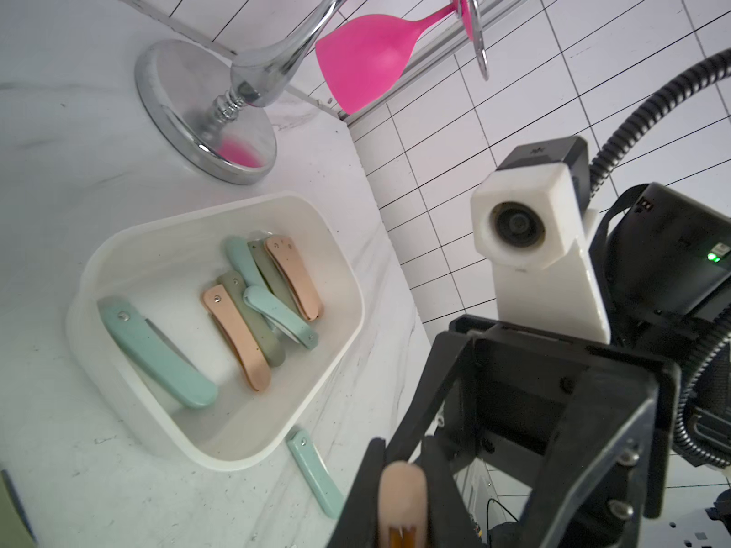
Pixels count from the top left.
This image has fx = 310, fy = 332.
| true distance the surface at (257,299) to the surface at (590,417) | 28.1 cm |
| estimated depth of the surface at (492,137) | 61.3 cm |
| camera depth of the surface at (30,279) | 20.4 cm |
